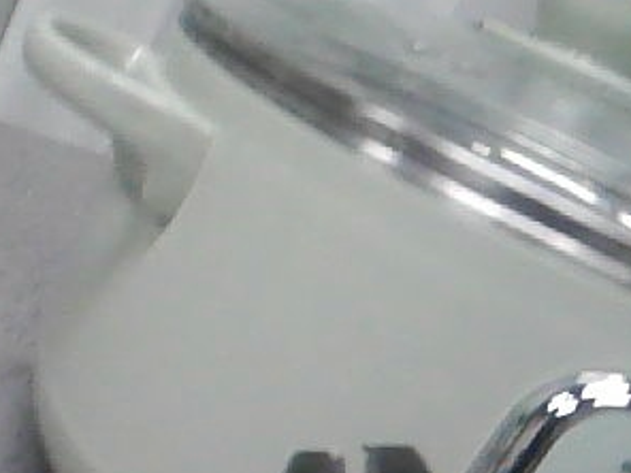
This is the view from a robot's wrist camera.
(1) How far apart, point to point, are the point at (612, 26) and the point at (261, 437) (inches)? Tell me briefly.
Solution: Estimated: 5.9in.
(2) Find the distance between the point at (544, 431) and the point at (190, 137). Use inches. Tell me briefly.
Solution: ~4.2in
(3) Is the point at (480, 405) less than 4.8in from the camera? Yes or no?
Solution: no
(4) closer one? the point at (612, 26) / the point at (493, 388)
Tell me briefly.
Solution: Looks like the point at (493, 388).
